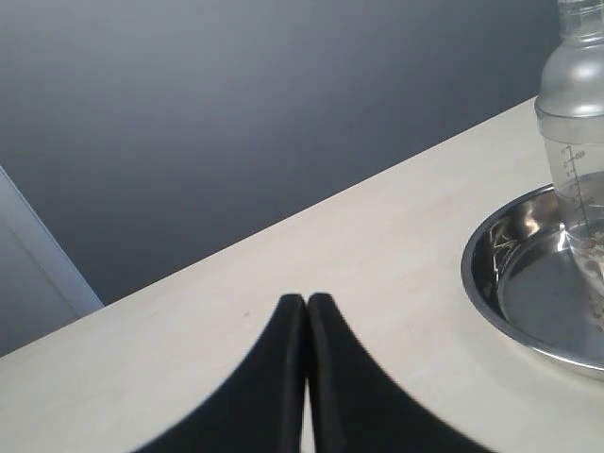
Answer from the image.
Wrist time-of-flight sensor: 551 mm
I want to know how far the dish located at 491,284 is from the camera. Answer: 409 millimeters
How far into the scene is the bottle located at 573,124, counting from the camera? Answer: 288 millimeters
What is the direct line distance between the bottle located at 573,124 and the dish located at 491,284? Answer: 170 millimeters
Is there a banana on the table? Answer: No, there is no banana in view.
Find the depth of the surface at 498,60. Answer: 985 millimeters
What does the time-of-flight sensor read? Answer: The time-of-flight sensor reads 551 mm.
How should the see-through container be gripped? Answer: Grip it gently around its side and keep it upright, as it may be fragile or hold liquid.
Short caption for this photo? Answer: Clear bottle in a metal dish
